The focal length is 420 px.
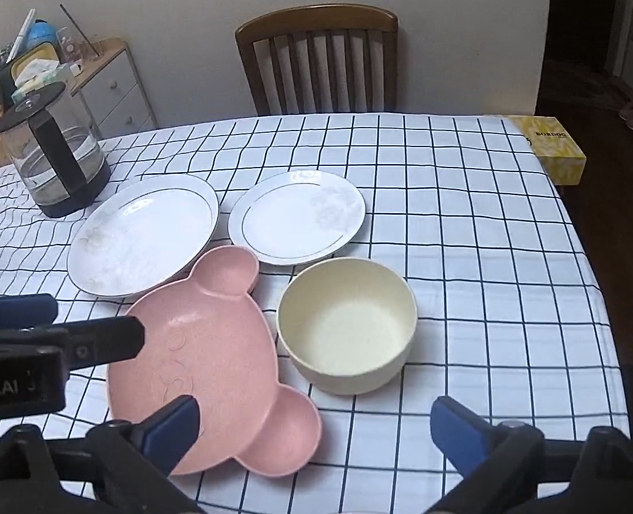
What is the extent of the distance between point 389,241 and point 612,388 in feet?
0.91

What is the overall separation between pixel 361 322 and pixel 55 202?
505mm

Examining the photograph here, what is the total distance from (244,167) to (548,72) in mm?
2682

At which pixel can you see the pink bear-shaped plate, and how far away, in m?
[206,354], 0.386 m

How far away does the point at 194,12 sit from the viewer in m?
1.10

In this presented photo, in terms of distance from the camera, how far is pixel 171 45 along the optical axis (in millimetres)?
1189

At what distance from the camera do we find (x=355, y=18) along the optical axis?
105.1 cm

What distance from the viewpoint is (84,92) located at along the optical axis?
100.9 cm

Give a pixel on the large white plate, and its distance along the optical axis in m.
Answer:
(143, 234), 0.518 m

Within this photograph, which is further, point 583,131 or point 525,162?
point 583,131

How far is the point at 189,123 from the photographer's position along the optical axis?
142.0 centimetres

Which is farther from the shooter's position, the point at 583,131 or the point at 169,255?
the point at 583,131

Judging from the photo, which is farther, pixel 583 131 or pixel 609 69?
pixel 609 69

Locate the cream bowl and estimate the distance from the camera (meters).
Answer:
[349,325], 0.392 meters

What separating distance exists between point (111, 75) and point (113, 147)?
614 millimetres

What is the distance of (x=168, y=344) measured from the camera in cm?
39.7

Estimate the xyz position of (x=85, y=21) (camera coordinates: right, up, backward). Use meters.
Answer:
(-0.758, 0.807, -1.103)

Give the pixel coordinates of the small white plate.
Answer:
[297, 217]

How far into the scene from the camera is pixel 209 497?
294 mm

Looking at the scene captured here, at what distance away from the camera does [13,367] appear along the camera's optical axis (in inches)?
4.31

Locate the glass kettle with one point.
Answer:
(55, 154)

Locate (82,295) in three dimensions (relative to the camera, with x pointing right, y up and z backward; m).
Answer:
(-0.287, -0.041, -0.465)
